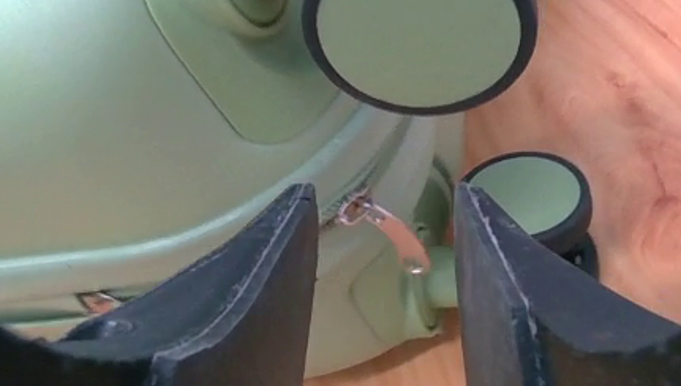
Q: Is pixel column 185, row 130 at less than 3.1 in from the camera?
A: Nope
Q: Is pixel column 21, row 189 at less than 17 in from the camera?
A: Yep
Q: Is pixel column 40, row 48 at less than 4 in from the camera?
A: Nope
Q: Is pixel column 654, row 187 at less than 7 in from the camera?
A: Nope
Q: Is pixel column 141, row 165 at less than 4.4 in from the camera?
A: Nope
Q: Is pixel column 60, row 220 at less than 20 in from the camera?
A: Yep
